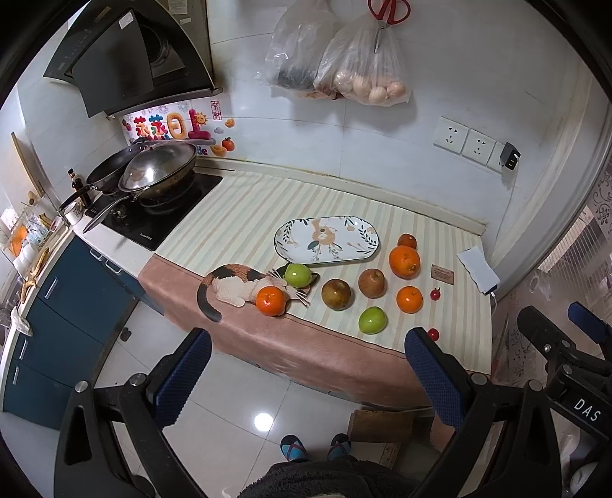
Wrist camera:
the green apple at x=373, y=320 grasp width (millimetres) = 61
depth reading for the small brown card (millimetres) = 565
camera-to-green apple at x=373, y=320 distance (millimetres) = 446
